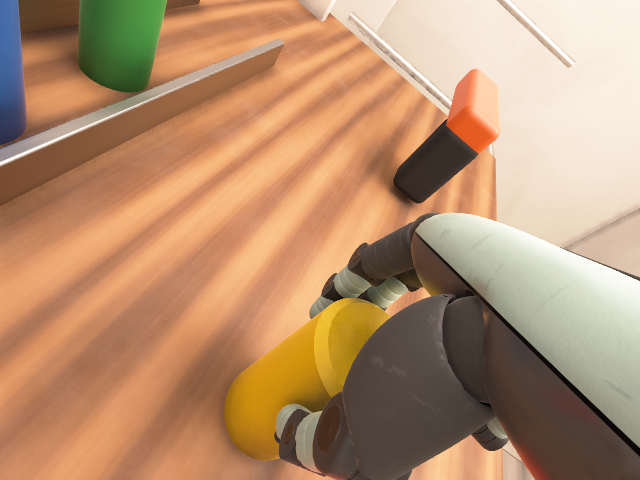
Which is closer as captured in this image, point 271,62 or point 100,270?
point 100,270

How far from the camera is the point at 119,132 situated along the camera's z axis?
0.850ft

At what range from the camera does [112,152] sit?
0.266m

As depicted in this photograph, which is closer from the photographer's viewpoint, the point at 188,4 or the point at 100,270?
the point at 100,270

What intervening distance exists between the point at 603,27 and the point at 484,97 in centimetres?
150.7

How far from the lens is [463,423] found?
7.2 centimetres

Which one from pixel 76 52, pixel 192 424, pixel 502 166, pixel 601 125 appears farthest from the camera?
pixel 502 166

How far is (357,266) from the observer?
16.1 centimetres

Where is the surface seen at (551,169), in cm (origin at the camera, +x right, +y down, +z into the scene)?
(115.9, -35.3, 175.6)

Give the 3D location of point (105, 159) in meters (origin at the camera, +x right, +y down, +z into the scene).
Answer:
(-0.159, -0.060, 0.259)

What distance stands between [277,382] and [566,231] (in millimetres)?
2226

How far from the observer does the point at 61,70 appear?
0.282m

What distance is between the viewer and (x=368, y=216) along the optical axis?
1.293 ft

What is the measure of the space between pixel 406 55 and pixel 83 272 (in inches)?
71.55

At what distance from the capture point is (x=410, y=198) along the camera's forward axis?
0.443m

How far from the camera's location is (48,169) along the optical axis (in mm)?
219

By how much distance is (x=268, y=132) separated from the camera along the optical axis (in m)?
0.381

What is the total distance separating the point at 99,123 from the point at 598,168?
2087 millimetres

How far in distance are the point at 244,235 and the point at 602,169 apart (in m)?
2.008

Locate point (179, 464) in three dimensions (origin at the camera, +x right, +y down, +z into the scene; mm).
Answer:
(-74, 118, 185)

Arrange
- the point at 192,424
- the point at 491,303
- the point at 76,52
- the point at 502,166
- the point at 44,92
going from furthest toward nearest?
the point at 502,166 > the point at 76,52 > the point at 44,92 > the point at 192,424 > the point at 491,303
